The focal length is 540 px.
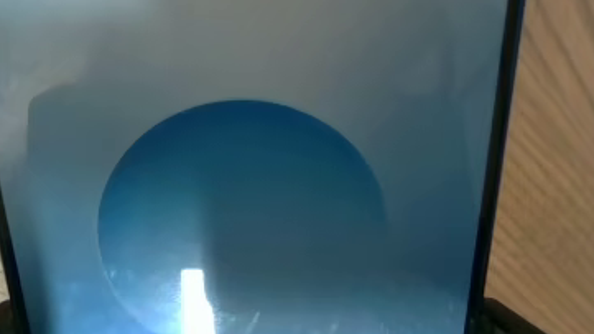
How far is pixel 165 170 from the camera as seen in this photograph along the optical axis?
7.6 cm

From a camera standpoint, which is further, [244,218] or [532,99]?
[532,99]

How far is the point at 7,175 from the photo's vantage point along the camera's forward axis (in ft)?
0.244

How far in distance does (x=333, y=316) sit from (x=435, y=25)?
4.7 cm

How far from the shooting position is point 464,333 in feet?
0.300

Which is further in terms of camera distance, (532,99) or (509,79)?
(532,99)

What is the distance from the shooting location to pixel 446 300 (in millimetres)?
87

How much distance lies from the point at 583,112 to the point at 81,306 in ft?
0.863

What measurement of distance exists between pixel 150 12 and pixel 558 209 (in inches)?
11.05

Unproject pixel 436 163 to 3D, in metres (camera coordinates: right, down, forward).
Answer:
(0.019, -0.001, 0.078)

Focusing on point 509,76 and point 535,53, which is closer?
point 509,76

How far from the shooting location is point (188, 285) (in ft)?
0.273

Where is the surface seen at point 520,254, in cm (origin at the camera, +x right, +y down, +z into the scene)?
(11.7, 4.6, 29.9)

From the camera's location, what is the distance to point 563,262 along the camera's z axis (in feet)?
1.044

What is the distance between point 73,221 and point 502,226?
248 millimetres

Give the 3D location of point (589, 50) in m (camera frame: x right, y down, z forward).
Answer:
(0.134, -0.054, 0.260)

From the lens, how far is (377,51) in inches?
2.80

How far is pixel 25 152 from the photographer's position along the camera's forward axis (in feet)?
0.241

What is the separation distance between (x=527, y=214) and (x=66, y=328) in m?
0.255

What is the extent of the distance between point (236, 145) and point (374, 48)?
2.3 centimetres

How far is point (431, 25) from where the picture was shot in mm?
70
